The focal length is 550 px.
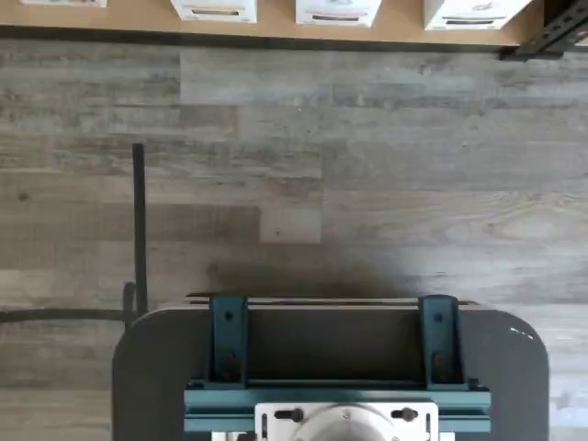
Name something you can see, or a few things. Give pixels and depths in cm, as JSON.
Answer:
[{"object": "grey plank floor", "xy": [294, 185], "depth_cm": 96.6}, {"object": "bottom shelf", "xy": [138, 17], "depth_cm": 88.2}]

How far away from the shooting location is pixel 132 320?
38.15 inches

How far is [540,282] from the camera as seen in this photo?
977mm

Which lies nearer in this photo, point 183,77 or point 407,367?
point 407,367

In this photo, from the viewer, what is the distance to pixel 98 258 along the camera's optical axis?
0.97m

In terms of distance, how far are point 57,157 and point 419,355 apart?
2.288 ft

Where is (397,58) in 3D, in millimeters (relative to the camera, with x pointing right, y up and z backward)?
(166, 298, -963)

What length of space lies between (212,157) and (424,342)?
0.52 m

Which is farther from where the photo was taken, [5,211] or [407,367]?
[5,211]

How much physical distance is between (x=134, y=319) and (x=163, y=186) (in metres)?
0.24

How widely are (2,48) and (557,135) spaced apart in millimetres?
970

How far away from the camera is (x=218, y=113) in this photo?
0.96 meters

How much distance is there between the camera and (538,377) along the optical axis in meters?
0.65

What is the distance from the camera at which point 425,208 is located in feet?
3.19

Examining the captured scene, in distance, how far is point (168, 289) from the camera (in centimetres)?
97.0

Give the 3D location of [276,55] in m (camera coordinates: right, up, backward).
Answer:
(-0.044, 0.303, -0.962)

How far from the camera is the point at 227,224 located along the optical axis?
96.7 centimetres

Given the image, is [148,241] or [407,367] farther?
[148,241]
